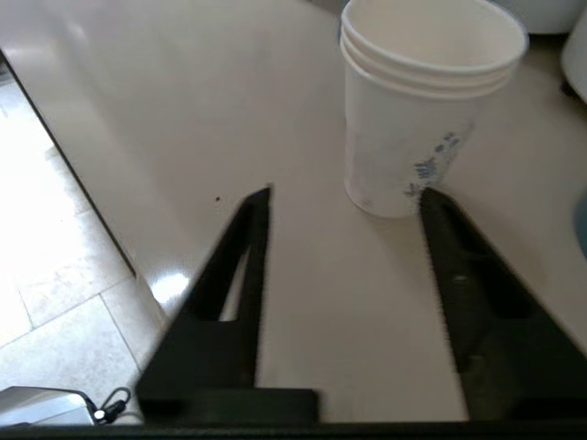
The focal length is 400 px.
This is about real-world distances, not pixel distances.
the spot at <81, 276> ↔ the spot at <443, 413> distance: 1283 millimeters
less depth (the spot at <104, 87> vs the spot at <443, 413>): The spot at <443, 413>
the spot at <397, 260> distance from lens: 218 millimeters
